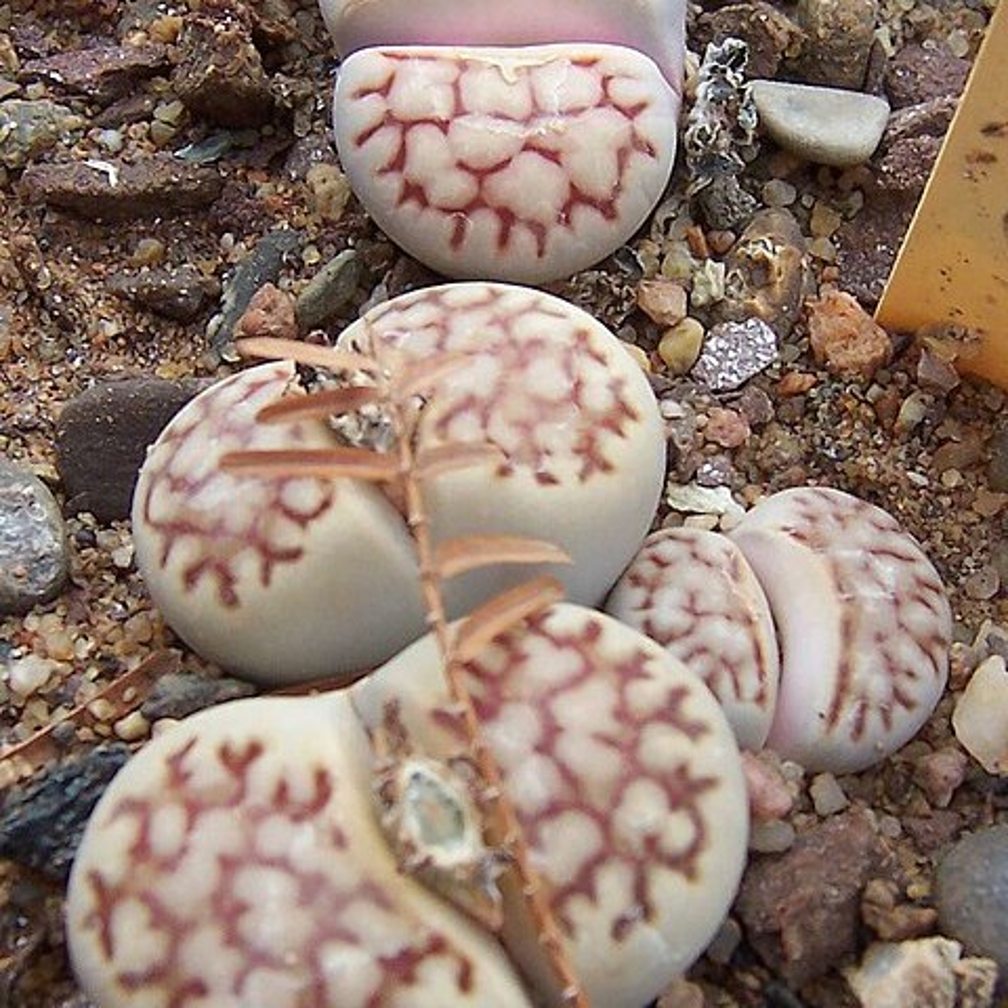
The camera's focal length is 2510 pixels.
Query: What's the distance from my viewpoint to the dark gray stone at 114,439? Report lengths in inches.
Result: 5.4
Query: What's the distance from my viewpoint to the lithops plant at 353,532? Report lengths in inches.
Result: 4.6
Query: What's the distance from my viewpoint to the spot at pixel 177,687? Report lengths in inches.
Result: 4.9
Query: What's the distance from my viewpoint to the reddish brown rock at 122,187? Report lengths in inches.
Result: 5.9
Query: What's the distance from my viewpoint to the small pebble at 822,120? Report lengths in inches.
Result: 5.9
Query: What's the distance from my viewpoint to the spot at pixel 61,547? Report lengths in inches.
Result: 5.2
